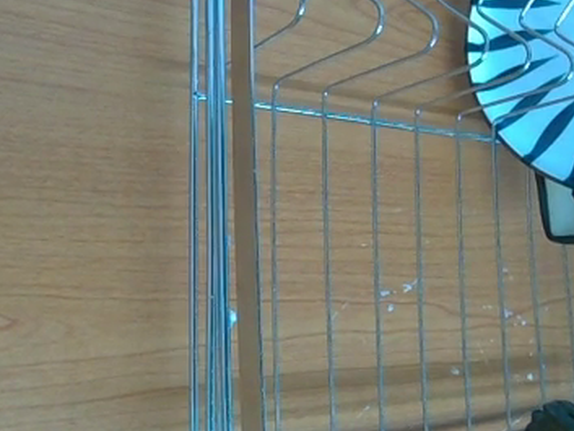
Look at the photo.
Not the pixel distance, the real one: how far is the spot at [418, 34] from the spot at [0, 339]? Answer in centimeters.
Approximately 29.4 centimeters.
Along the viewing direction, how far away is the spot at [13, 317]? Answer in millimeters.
Estimated at 258 millimeters.
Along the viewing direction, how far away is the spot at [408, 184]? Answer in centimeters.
About 37.9 centimeters from the camera.
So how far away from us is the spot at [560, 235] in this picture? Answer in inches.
That's 15.0 inches.
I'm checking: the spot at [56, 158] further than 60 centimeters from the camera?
no
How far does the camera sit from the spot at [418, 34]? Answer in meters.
It's roughly 0.397 meters from the lens.
